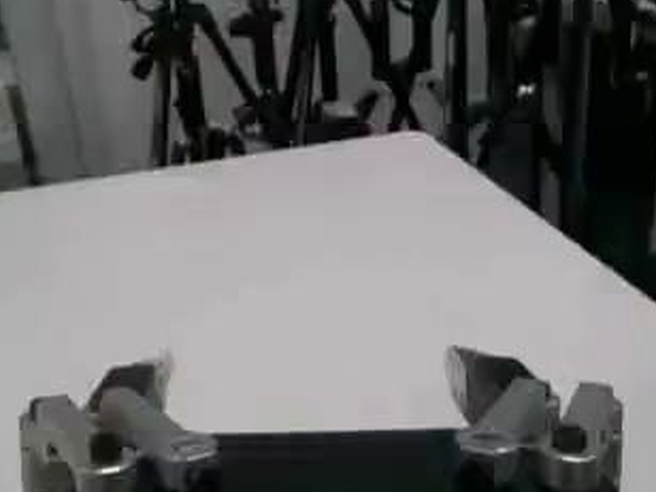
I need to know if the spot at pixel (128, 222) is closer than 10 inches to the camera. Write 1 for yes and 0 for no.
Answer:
0
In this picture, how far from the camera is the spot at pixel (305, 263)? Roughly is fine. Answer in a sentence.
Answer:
From where the picture was taken, the spot at pixel (305, 263) is about 19 inches away.
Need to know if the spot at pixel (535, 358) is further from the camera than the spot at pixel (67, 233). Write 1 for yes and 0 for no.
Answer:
0
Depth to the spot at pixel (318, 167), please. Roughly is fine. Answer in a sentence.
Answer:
The camera sees the spot at pixel (318, 167) at a depth of 26 inches.
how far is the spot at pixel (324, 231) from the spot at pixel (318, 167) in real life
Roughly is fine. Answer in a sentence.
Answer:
The distance from the spot at pixel (318, 167) to the spot at pixel (324, 231) is 6 inches.
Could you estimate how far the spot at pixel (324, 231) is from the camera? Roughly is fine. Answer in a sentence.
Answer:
The spot at pixel (324, 231) has a depth from the camera of 21 inches.
